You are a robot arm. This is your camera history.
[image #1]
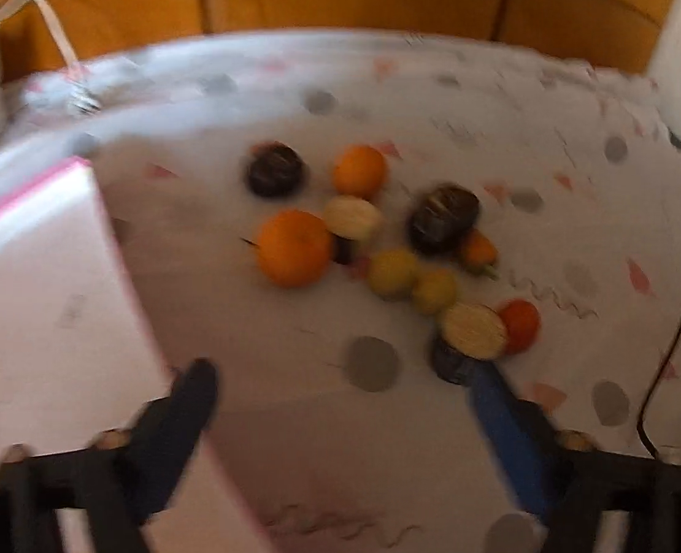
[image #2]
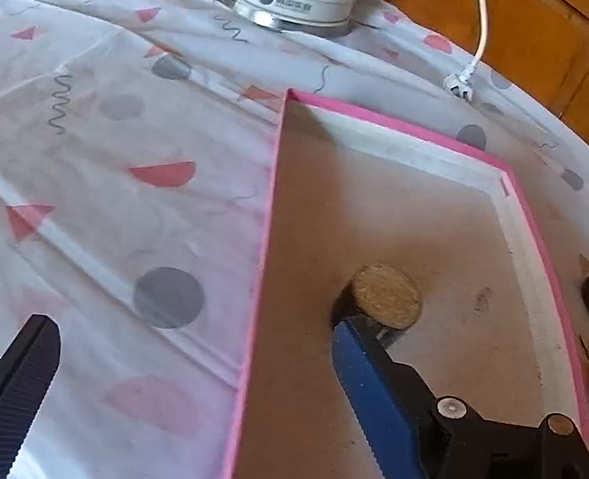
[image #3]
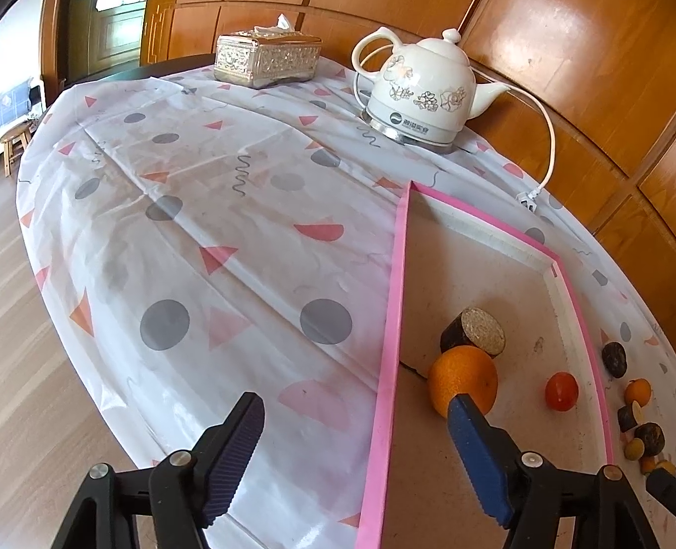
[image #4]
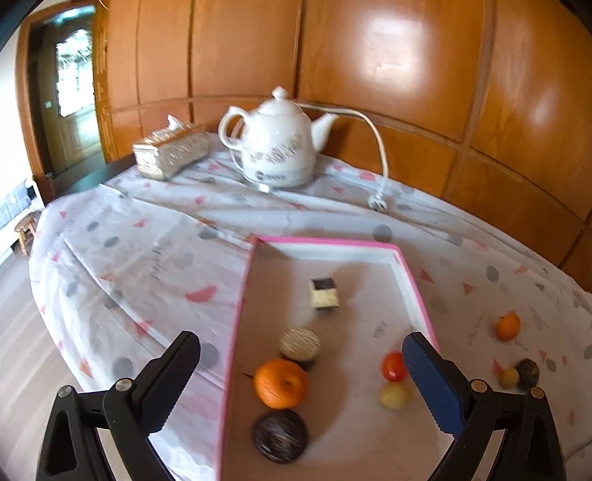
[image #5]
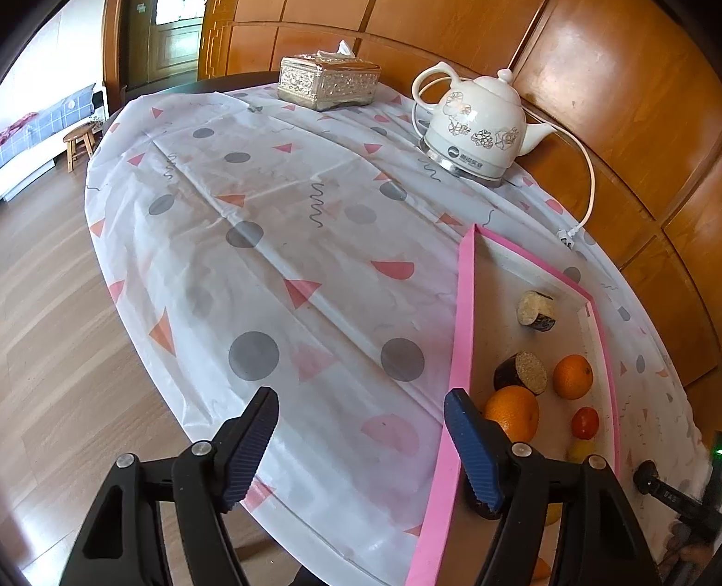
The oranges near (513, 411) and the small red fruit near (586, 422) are 4.2 inches apart.
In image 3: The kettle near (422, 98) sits 13.7 inches from the camera.
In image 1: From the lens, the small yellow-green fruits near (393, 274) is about 7.8 inches away.
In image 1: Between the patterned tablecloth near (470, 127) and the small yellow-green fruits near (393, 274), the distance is 8.4 inches.
